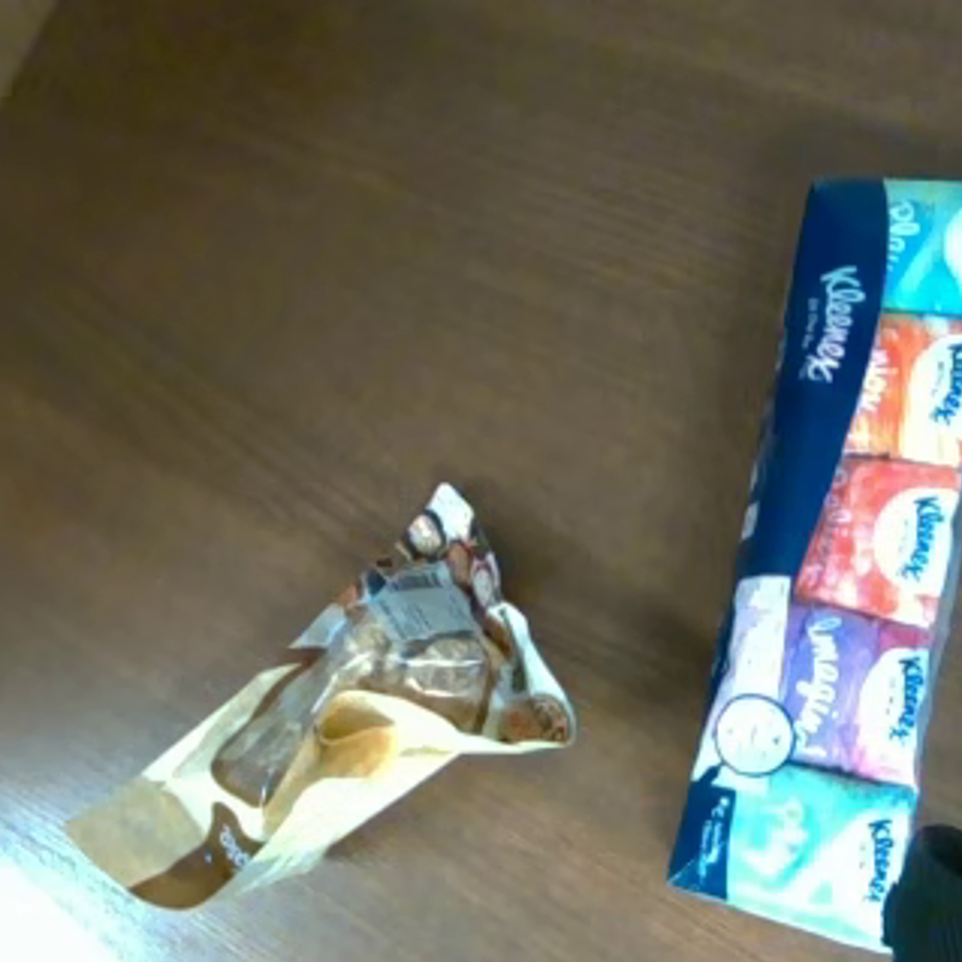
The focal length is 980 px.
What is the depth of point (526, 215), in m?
0.46
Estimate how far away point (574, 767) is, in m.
0.40
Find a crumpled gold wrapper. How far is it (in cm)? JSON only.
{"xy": [357, 710], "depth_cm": 39.3}
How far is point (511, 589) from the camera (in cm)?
42.6
